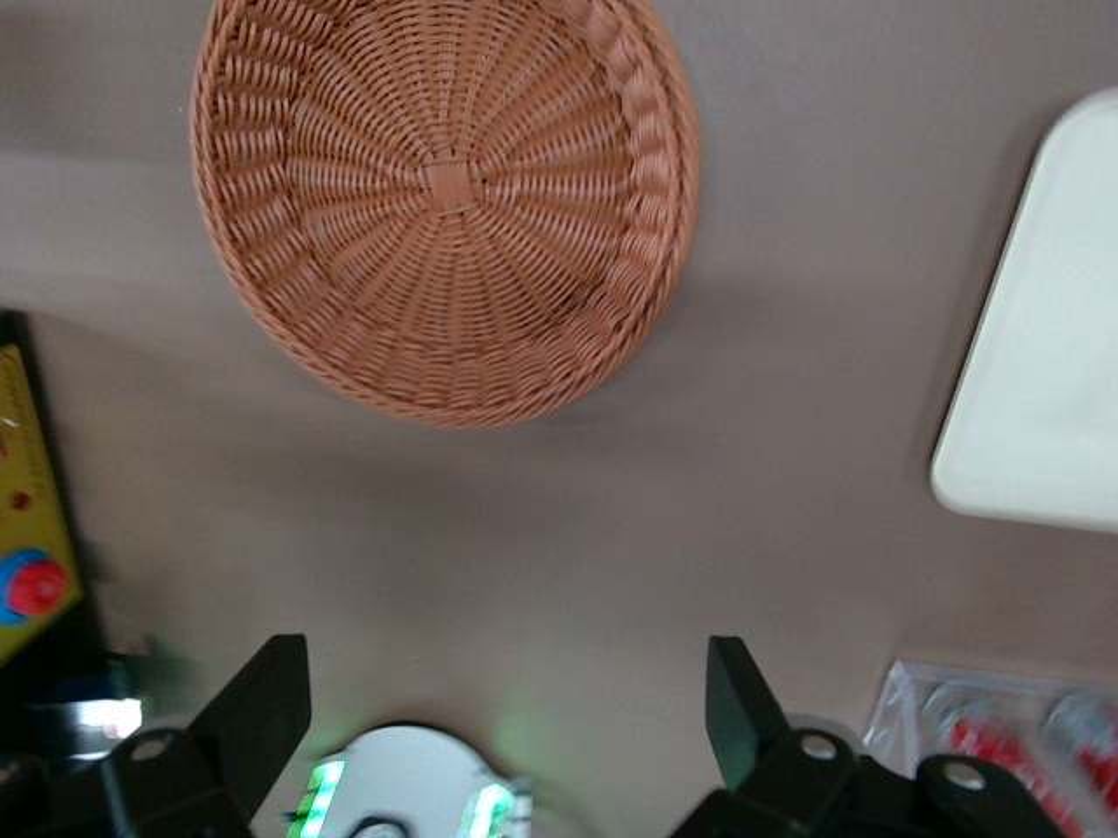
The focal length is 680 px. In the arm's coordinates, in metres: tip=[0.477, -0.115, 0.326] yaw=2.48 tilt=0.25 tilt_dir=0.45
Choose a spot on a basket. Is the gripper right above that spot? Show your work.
Basket: at (577, 315)
Going straight down, the gripper lands at: (591, 340)
Error right in the picture ≈ -0.011 m
Error up in the picture ≈ 0.011 m
Picture right, in the arm's axes = (cos(yaw), sin(yaw)) = (cos(2.48), sin(2.48)) = (-0.789, 0.614)
Picture up, in the arm's axes = (-sin(yaw), cos(yaw)) = (-0.614, -0.789)
Move = error right × picture right + error up × picture up = -0.011 × (-0.789, 0.614) + 0.011 × (-0.614, -0.789) = (0.002, -0.015) m
Target = tip + move = (0.477, -0.115) + (0.002, -0.015) = (0.479, -0.130) m
Distance to move = √(0.002² + (-0.015)²) = 0.015 m
Lined up (within 0.02 m)? 0.015 < 0.02, so yes
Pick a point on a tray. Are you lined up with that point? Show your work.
Tray: at (1048, 384)
Going straight down, the gripper lands at: (591, 340)
Error right in the picture ≈ 0.302 m
Error up in the picture ≈ -0.035 m
Picture right, in the arm's axes = (cos(yaw), sin(yaw)) = (cos(2.48), sin(2.48)) = (-0.789, 0.614)
Picture up, in the arm's axes = (-sin(yaw), cos(yaw)) = (-0.614, -0.789)
Move = error right × picture right + error up × picture up = 0.302 × (-0.789, 0.614) + (-0.035) × (-0.614, -0.789) = (-0.217, 0.213) m
Target = tip + move = (0.477, -0.115) + (-0.217, 0.213) = (0.260, 0.098) m
Distance to move = √((-0.217)² + 0.213²) = 0.304 m
Lined up (within 0.02 m)? 0.304 ≥ 0.02, so no
